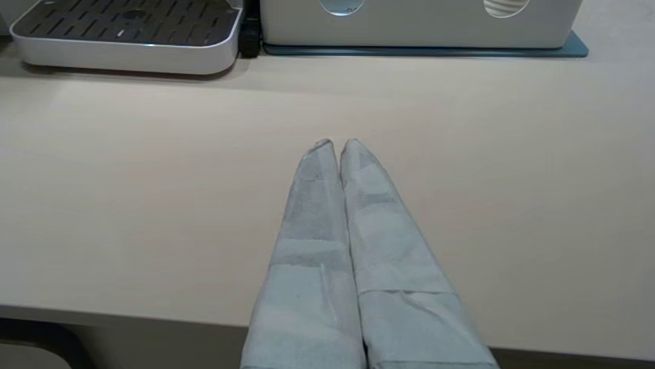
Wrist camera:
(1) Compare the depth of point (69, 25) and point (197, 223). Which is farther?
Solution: point (69, 25)
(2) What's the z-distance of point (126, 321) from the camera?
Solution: 26.3 cm
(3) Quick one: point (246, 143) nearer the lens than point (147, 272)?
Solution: no
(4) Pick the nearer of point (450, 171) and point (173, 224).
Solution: point (173, 224)
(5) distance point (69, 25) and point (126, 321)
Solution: 28.6 cm
